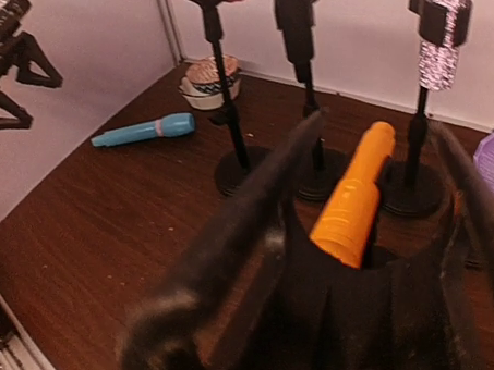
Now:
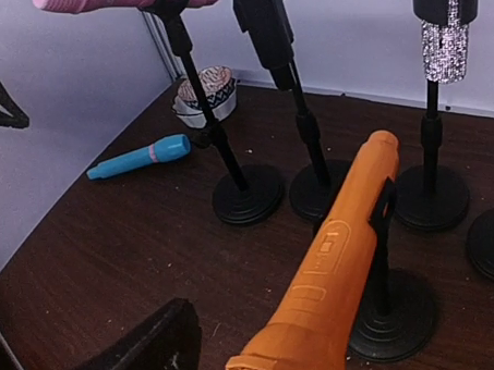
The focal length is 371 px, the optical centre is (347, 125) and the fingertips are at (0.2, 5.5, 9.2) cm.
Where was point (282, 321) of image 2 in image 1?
[320, 238]
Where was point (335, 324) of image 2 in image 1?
[351, 243]
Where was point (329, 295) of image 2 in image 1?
[351, 224]
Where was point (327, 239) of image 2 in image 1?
[346, 190]
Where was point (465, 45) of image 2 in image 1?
[455, 62]
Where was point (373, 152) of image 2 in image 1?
[376, 135]
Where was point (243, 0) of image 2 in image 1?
[282, 4]
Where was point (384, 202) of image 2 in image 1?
[385, 172]
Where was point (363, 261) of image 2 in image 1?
[372, 208]
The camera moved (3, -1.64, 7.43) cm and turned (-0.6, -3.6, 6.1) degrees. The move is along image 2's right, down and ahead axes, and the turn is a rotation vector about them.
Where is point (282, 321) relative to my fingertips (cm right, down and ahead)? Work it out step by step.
In image 1: (320, 238)
Lens distortion: too large to triangulate
Estimated depth ≈ 13.4 cm
Right of the camera ≈ -2.6 cm
Down from the camera ≈ 8.0 cm
Offset = (right, down, depth) - fingertips = (-2.6, 8.0, 13.4) - (0.2, 5.5, 9.2) = (-2.8, 2.5, 4.2) cm
Between the fingers? no
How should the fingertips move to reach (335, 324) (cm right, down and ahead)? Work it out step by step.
In image 1: (351, 243)
Lens distortion: too large to triangulate
Estimated depth ≈ 13.9 cm
Right of the camera ≈ -0.5 cm
Down from the camera ≈ 8.3 cm
Offset = (right, down, depth) - fingertips = (-0.5, 8.3, 13.9) - (0.2, 5.5, 9.2) = (-0.7, 2.8, 4.7) cm
Between the fingers? no
